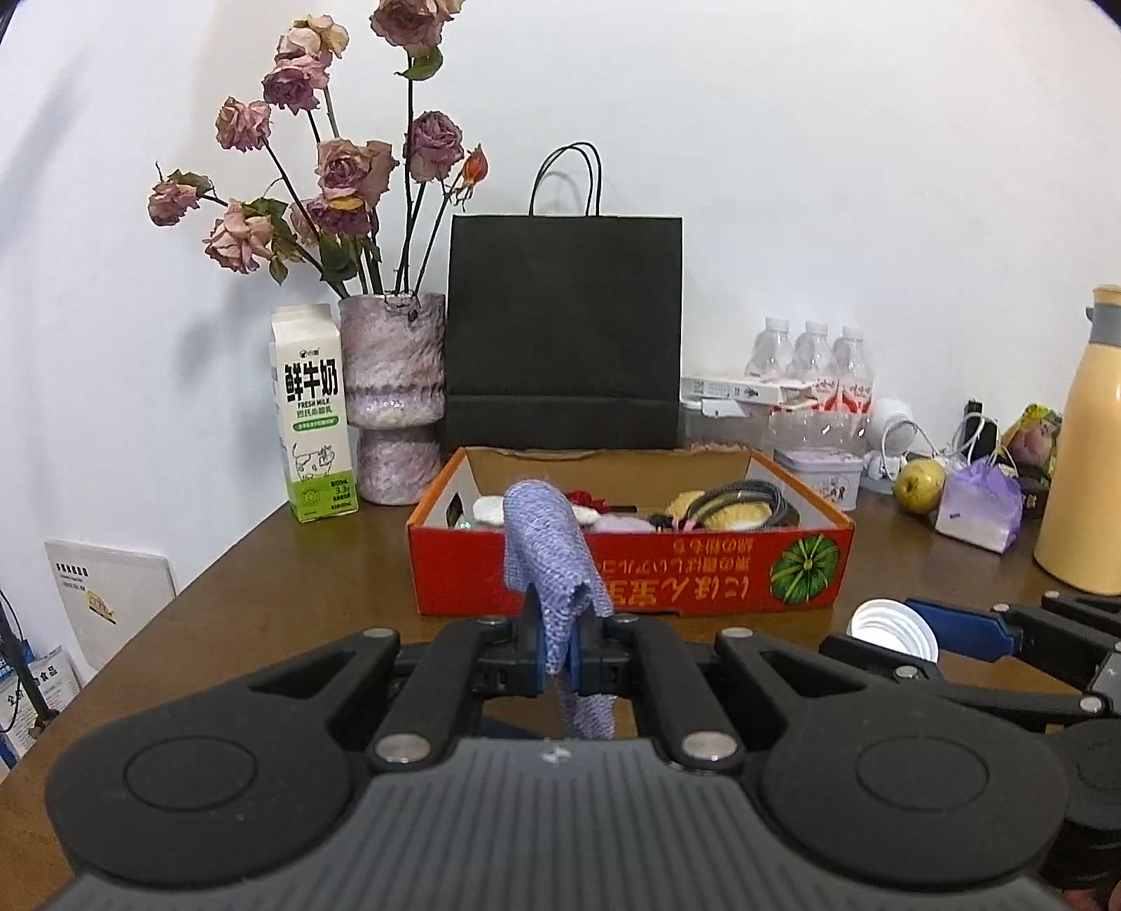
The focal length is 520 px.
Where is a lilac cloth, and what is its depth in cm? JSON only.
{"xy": [546, 549], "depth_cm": 12.8}
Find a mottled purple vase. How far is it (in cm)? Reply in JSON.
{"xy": [391, 333], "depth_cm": 52.1}
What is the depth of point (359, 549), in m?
0.470
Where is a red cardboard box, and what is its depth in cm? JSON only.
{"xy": [698, 574], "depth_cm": 35.2}
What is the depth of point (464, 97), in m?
0.557
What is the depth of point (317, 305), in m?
0.518
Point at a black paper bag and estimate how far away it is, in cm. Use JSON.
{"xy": [562, 349], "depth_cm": 54.7}
